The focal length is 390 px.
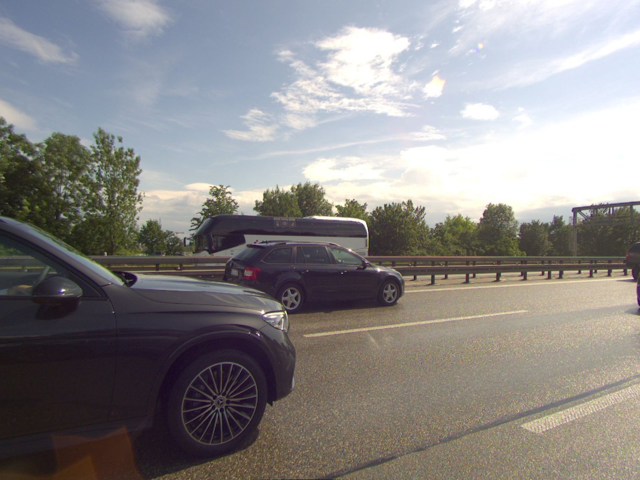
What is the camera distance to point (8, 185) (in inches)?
1210

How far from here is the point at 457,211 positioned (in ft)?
232

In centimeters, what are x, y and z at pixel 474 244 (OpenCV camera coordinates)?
(2186, 65, 5693)

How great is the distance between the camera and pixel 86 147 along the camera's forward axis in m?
33.8

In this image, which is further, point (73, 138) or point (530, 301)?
point (73, 138)

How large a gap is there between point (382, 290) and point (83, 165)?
1349 inches

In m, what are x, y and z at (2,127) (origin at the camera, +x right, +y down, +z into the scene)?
(-25.04, -8.51, 30.12)

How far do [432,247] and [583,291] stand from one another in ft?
128

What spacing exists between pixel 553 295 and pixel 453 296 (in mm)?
3253

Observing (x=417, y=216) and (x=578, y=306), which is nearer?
(x=578, y=306)

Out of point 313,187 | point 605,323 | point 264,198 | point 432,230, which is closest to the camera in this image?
point 605,323

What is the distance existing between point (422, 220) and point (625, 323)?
1774 inches

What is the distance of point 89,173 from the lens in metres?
34.8

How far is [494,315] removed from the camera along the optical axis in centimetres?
817

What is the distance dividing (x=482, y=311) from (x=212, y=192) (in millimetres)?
41937

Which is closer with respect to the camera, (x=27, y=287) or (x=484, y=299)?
(x=27, y=287)

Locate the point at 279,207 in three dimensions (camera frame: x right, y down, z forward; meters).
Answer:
(-4.21, -3.29, 40.59)

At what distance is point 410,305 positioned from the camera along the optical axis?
30.8 ft

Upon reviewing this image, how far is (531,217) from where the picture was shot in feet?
259

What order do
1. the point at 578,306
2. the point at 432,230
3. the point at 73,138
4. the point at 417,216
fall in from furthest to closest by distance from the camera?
the point at 432,230 → the point at 417,216 → the point at 73,138 → the point at 578,306

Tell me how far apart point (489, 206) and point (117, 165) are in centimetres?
5235

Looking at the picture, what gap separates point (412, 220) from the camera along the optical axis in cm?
5624

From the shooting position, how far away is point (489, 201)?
63827 millimetres
